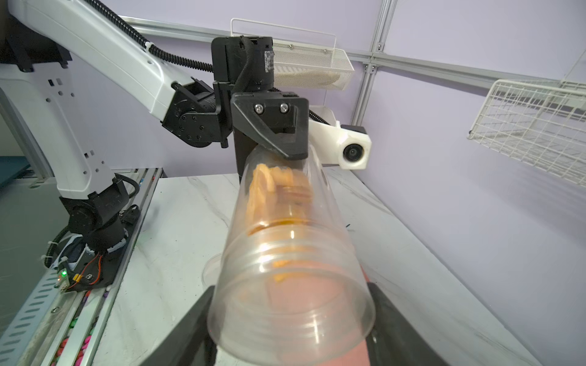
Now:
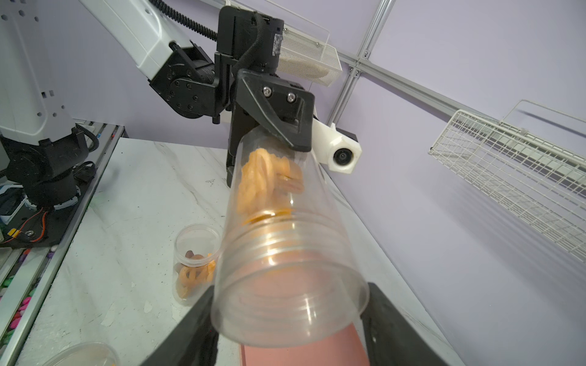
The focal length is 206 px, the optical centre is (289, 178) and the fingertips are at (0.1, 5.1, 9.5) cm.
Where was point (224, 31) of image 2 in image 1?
[218, 61]
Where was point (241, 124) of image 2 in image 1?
[243, 144]
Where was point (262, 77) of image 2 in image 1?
[255, 95]
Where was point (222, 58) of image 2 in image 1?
[220, 86]
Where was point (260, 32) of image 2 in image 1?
[249, 53]
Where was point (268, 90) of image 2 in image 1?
[260, 106]
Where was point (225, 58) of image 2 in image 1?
[222, 85]
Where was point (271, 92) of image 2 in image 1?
[263, 108]
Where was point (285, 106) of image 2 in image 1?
[280, 118]
